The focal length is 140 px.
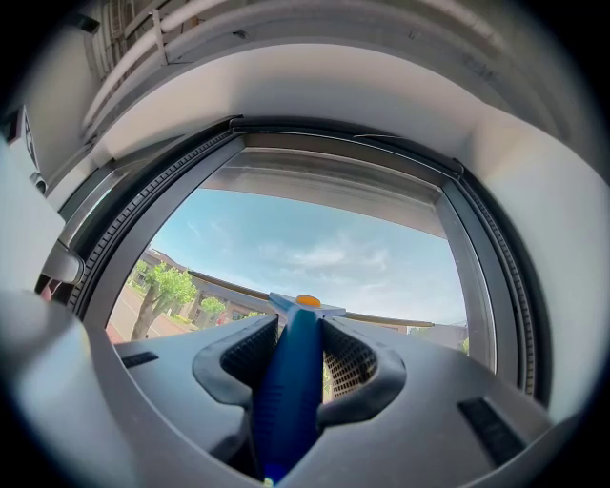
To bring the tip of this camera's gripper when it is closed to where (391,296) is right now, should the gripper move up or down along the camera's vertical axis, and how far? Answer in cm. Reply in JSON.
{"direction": "down", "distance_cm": 6.9}

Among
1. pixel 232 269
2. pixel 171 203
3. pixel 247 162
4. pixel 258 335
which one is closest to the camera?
pixel 258 335

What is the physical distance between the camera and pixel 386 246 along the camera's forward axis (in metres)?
0.36

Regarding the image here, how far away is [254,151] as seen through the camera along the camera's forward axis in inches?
18.70

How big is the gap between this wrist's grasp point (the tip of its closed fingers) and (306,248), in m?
0.27

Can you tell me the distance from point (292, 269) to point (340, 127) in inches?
16.71

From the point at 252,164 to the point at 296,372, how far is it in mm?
616

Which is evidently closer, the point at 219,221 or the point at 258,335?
the point at 258,335

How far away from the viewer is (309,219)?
0.42 metres

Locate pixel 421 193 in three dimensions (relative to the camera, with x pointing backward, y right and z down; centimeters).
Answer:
(-43.1, 46.0, -19.4)

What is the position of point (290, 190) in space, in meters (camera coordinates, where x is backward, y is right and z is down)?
(-0.475, -0.034, -0.189)

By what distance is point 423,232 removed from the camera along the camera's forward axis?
1.208ft

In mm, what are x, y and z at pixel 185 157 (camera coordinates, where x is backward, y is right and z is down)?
(-264, -282, -215)

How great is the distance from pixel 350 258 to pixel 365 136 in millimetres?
347

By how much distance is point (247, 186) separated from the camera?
485 millimetres

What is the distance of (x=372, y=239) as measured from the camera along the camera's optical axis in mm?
373

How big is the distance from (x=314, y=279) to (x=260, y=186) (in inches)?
14.74

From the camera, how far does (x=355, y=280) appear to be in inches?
12.73

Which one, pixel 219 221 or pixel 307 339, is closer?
pixel 307 339

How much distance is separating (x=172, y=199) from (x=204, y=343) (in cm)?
35.6

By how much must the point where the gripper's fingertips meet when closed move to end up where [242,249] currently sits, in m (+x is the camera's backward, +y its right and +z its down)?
(-0.274, -0.152, -0.042)

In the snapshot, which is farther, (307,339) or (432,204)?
(432,204)

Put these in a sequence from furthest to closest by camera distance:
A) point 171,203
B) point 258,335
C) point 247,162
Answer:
1. point 247,162
2. point 171,203
3. point 258,335

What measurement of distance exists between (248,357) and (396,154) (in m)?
0.55

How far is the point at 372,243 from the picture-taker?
1.203 feet

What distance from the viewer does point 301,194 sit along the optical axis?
0.46 meters

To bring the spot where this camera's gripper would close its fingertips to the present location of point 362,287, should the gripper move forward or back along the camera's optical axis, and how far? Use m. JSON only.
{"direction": "forward", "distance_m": 0.207}
